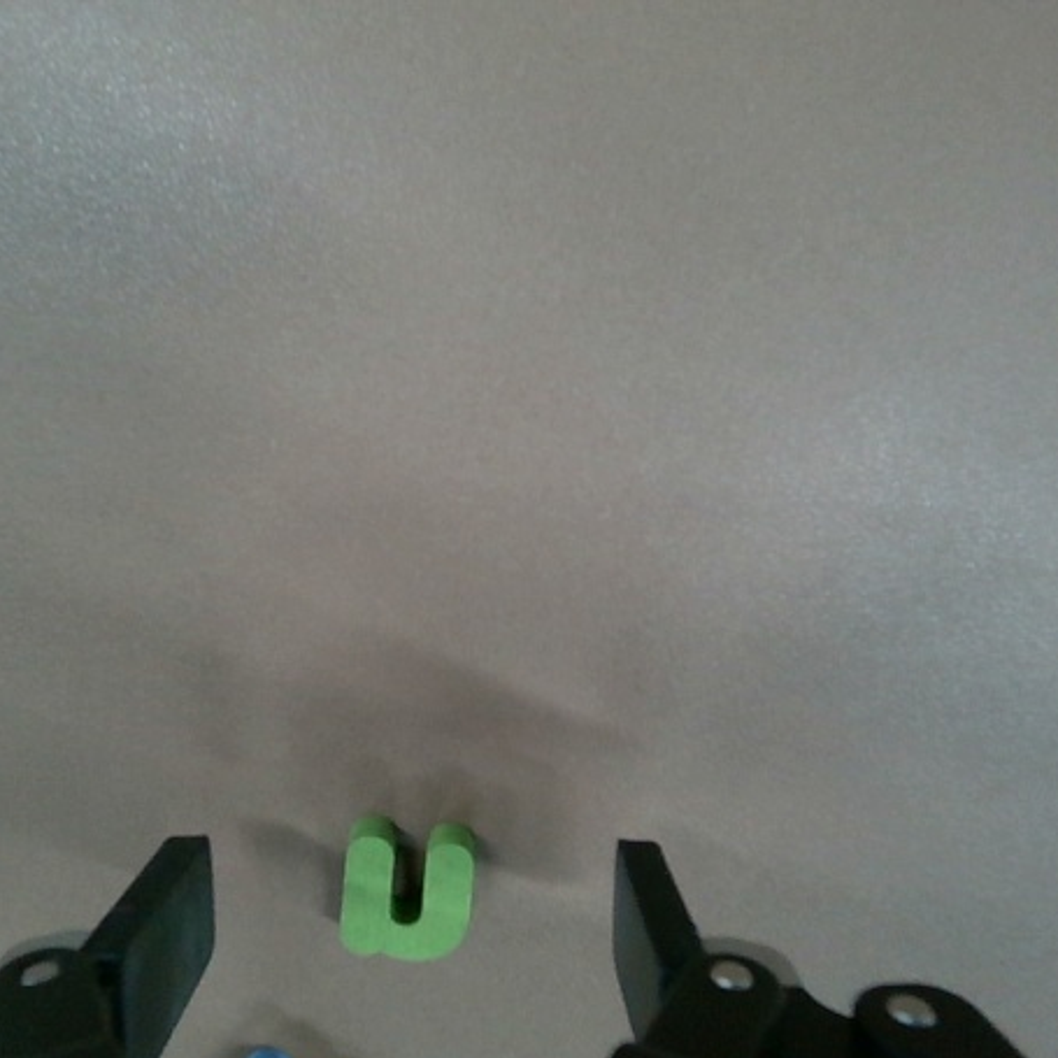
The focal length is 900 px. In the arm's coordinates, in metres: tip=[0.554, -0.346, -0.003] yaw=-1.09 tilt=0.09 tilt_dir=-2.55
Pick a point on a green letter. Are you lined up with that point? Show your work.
Green letter: at (410, 938)
Spot straight below the gripper: (411, 908)
Gap right in the picture: about 0.000 m
Gap up in the picture: about -0.004 m
Picture right, in the arm's axes = (cos(yaw), sin(yaw)) = (cos(-1.09), sin(-1.09)) = (0.462, -0.887)
Picture up, in the arm's axes = (-sin(yaw), cos(yaw)) = (0.887, 0.462)
Move = gap right * picture right + gap up * picture up = 0.000 * (0.462, -0.887) + (-0.004) * (0.887, 0.462) = (-0.004, -0.002) m
Target = tip + move = (0.554, -0.346) + (-0.004, -0.002) = (0.550, -0.348) m
Distance to move = sqrt((-0.004)^2 + (-0.002)^2) = 0.004 m
Lined up (within 0.02 m)? 0.004 < 0.02, so yes
